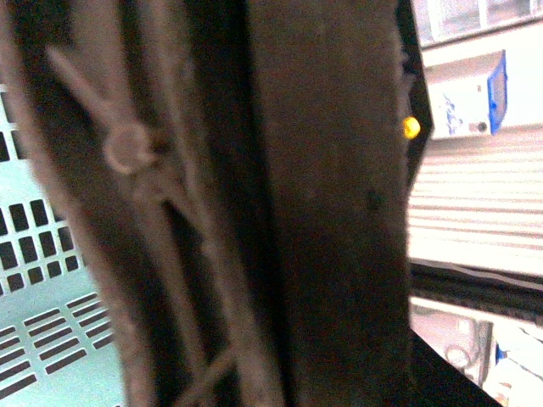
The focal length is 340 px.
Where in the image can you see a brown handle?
(322, 213)

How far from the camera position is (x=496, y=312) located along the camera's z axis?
683 mm
